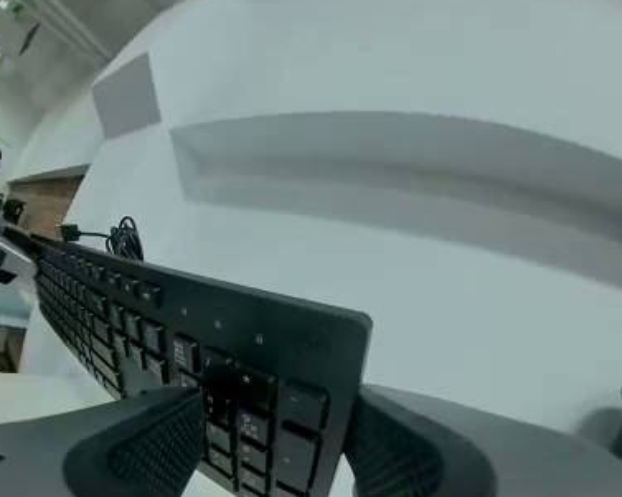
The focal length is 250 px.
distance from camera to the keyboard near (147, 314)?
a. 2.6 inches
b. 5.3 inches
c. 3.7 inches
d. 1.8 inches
c.
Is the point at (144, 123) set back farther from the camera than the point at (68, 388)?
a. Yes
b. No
a.
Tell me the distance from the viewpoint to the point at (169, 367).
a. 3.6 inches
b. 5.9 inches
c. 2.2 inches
a.
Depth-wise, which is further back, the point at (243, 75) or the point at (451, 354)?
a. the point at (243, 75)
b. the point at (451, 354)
a.
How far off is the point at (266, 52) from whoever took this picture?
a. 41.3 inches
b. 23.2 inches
b.
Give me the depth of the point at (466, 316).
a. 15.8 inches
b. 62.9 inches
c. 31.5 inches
a.
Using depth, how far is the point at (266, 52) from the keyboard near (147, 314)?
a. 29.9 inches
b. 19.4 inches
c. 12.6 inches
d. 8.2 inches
a.
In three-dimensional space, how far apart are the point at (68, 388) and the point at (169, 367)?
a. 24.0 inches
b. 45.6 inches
a.
